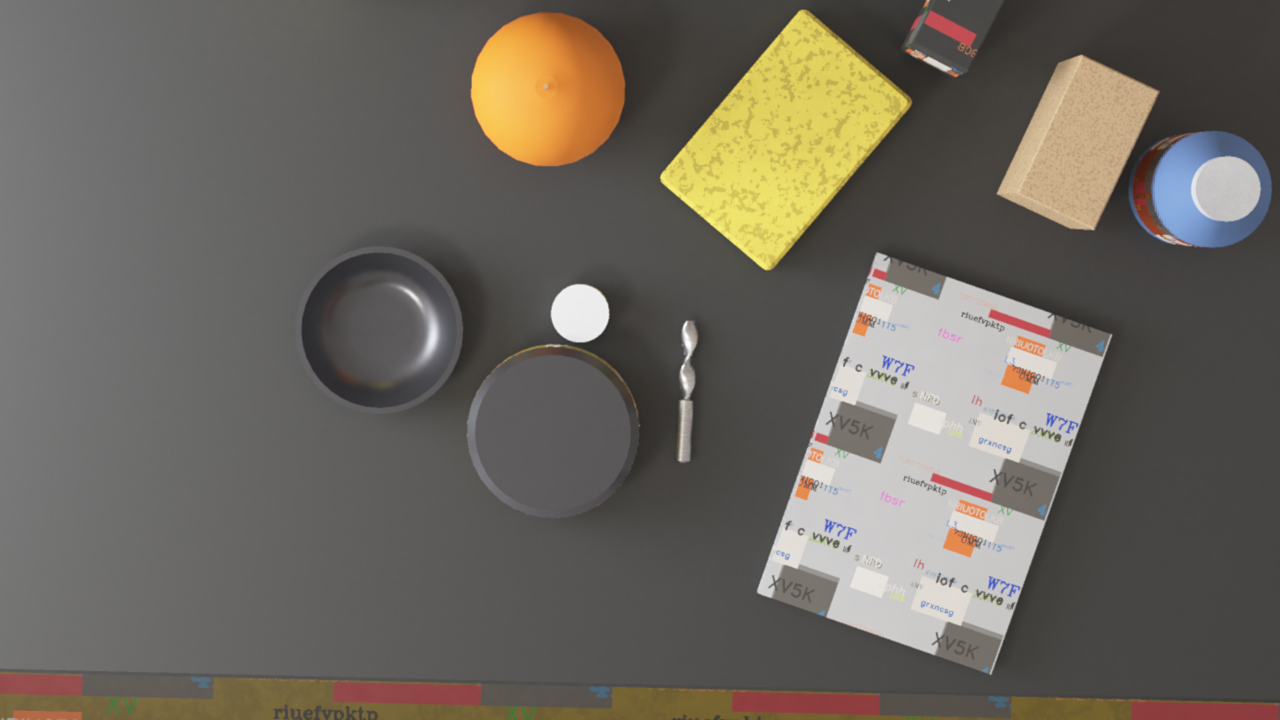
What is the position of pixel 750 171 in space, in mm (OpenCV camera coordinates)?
(55, -93, 1766)

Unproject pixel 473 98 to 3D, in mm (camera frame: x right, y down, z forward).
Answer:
(-81, -128, 1750)

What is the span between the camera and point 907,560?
70.51 inches

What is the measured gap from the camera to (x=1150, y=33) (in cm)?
179.1

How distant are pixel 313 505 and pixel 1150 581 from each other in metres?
0.423

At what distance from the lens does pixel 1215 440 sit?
1799mm

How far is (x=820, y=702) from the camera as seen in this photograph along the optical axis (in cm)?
274.3

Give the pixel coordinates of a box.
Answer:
[1078, 142]

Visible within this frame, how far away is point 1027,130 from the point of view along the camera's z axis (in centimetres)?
178.8

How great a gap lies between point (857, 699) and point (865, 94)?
1056mm

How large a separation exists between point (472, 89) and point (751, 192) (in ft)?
0.481

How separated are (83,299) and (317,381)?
0.419 ft

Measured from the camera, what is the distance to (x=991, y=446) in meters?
1.788

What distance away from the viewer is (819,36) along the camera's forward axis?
1763mm

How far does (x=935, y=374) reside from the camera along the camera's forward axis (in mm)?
1787
